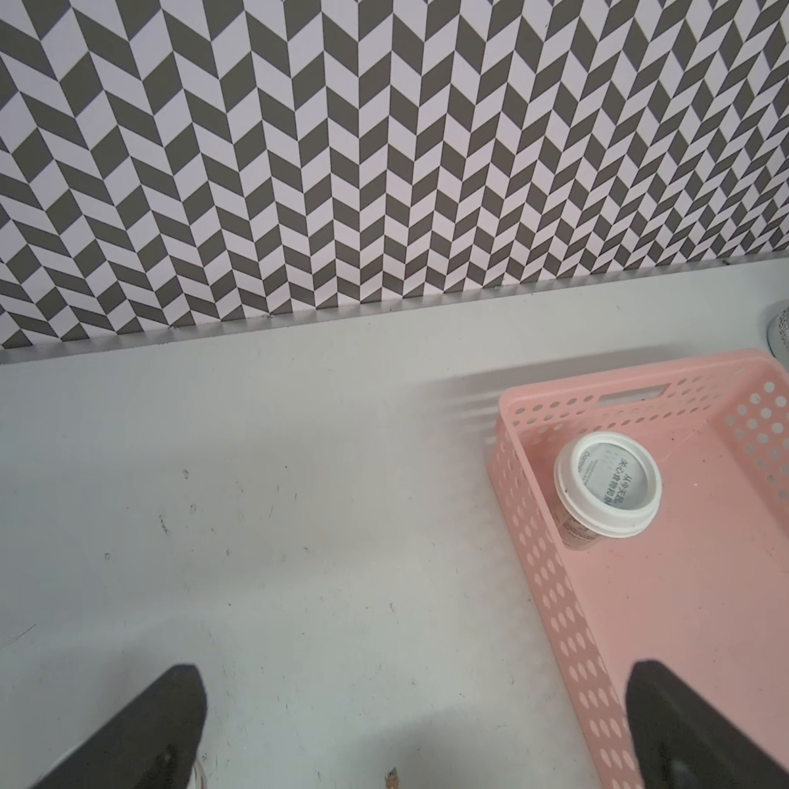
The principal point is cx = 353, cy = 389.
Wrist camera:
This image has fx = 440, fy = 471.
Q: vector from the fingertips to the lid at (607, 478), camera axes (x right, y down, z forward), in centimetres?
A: 15.4, -1.1, 21.9
